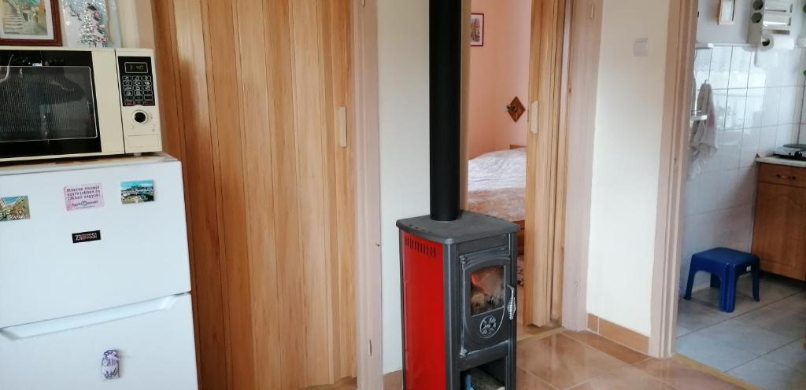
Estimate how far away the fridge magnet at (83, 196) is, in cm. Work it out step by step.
Endpoints: (64, 199), (103, 194)
Physical size ≈ 10.8 cm
Apparent size = sqrt((103 - 64)^2 + (199 - 194)^2) = 39 px
Focal length ≈ 580 px
Depth = focal length * physical size / apparent size = 580 * 10.8 / 39 = 160.6 cm
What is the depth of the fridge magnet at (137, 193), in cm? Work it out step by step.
Endpoints: (120, 193), (155, 190)
Physical size ≈ 10.3 cm
Apparent size = sqrt((155 - 120)^2 + (193 - 190)^2) = 35 px
Depth = focal length * physical size / apparent size = 580 * 10.3 / 35 = 170.7 cm
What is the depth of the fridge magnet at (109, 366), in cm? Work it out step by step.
Endpoints: (111, 349), (111, 379)
Physical size ≈ 9.0 cm
Apparent size = 379 - 349 = 30 px
Depth = focal length * physical size / apparent size = 580 * 9.0 / 30 = 174.0 cm
